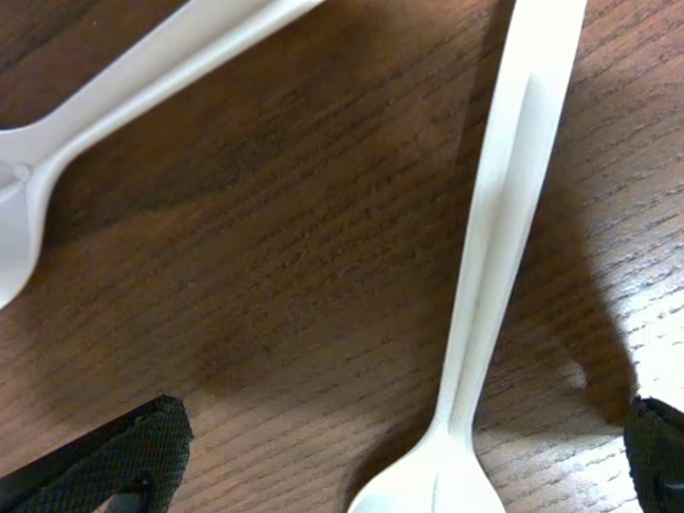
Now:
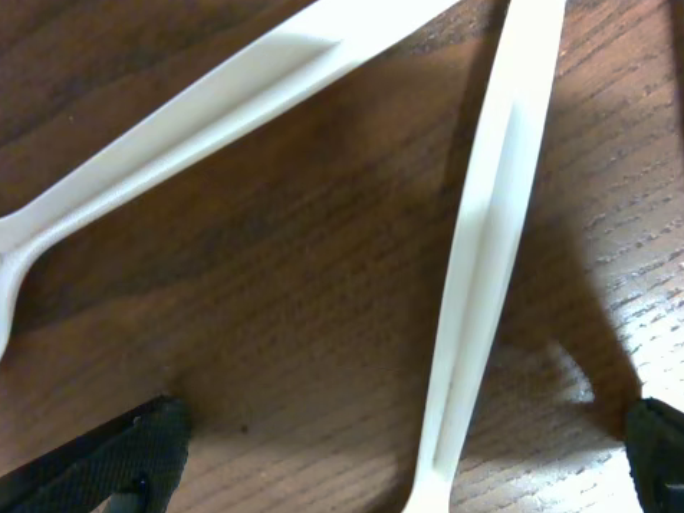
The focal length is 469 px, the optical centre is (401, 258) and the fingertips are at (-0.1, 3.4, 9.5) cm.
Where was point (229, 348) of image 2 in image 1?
[254, 263]
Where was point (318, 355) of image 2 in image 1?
[340, 274]
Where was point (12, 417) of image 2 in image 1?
[46, 331]
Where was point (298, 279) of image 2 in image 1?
[320, 193]
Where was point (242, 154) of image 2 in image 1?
[267, 57]
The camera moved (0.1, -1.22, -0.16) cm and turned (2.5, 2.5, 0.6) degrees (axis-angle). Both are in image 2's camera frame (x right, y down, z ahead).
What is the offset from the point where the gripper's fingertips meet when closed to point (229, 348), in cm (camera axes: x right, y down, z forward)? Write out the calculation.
Same point in image 1: (254, 263)
Lens distortion: small
With the camera's turn undone = (254, 263) rotated by (-2.5, -2.5, -0.6) degrees = (231, 285)
Shift in y = 285 - 348 = -63 px
Pixels from centre = 285 - 258 = 27 px
Depth = (focal length * move down - pixels from centre * move ahead) / shift = (469 * (-1.22) - 27 * (-0.16)) / (-63) = (-572.18 - (-4.32)) / (-63) = -567.86 / (-63) = 9.0 cm
Right of the camera = (x - centre x) * depth / focal length = (229 - 401) * 9.0 / 469 = -3.3 cm
Down from the camera = (y - centre y) * depth / focal length = (348 - 258) * 9.0 / 469 = 1.7 cm
From the fingertips = (right, down, depth) - fingertips = (-3.3, 1.7, 9.0) - (-0.1, 3.4, 9.5) = (-3.2, -1.7, -0.5) cm
Between the fingers? maybe
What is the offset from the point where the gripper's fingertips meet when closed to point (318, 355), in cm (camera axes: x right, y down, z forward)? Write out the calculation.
Same point in image 1: (340, 274)
Lens distortion: small
With the camera's turn undone = (340, 274) rotated by (-2.5, -2.5, -0.6) degrees = (319, 295)
Shift in y = 295 - 355 = -60 px
Pixels from centre = 295 - 258 = 37 px
Depth = (focal length * move down - pixels from centre * move ahead) / shift = (469 * (-1.22) - 37 * (-0.16)) / (-60) = (-572.18 - (-5.92)) / (-60) = -566.26 / (-60) = 9.4 cm
Right of the camera = (x - centre x) * depth / focal length = (318 - 401) * 9.4 / 469 = -1.7 cm
Down from the camera = (y - centre y) * depth / focal length = (355 - 258) * 9.4 / 469 = 1.9 cm
From the fingertips = (right, down, depth) - fingertips = (-1.7, 1.9, 9.4) - (-0.1, 3.4, 9.5) = (-1.6, -1.5, -0.1) cm
Between the fingers? maybe
